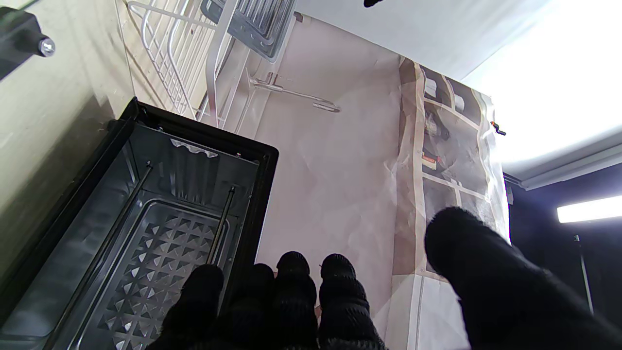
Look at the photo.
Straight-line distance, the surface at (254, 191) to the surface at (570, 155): 2.419 m.
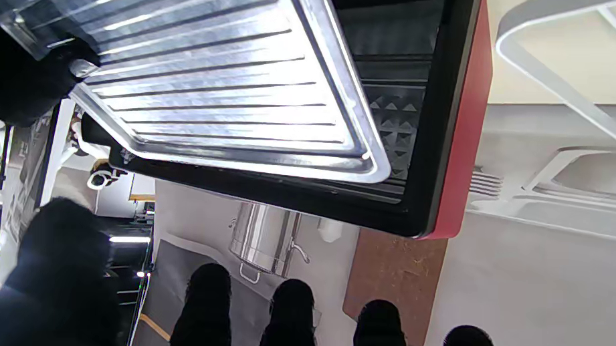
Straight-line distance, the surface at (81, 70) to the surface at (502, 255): 0.524 m.
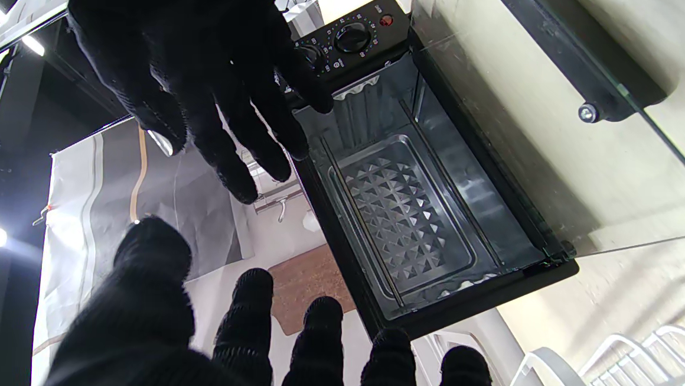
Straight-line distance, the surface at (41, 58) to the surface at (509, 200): 4.109 m.
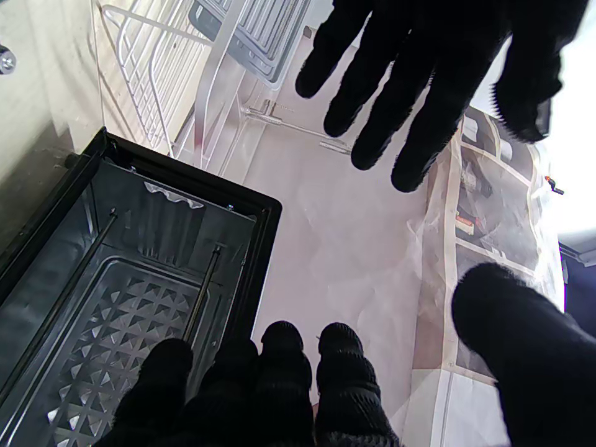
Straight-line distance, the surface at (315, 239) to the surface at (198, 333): 0.381 m.
